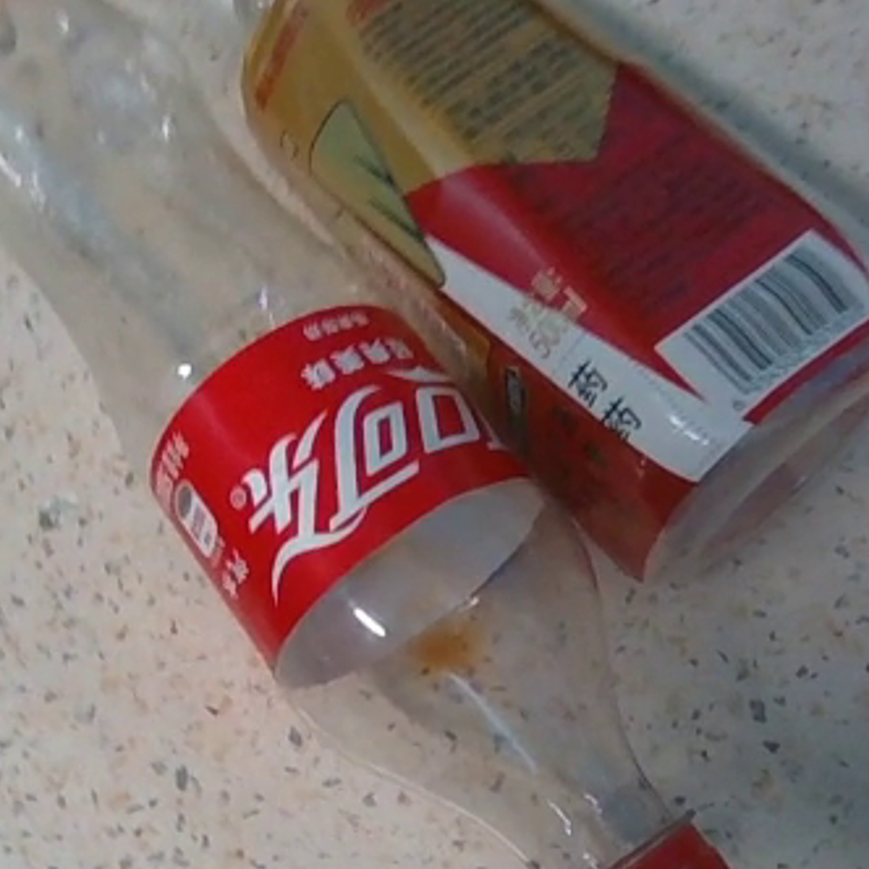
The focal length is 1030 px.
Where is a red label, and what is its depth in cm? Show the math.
Location: (331, 433)
Opposite edges: (196, 553), (438, 370)
Size in pixels = √((438 - 196)² + (553 - 370)²) = 303 px
True size ≈ 5.5 cm
Distance from the camera = focal length · true size / size in pixels = 1030 · 5.5 / 303 = 18.7 cm
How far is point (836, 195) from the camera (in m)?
0.243
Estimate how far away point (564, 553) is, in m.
0.185
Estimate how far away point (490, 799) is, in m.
0.195
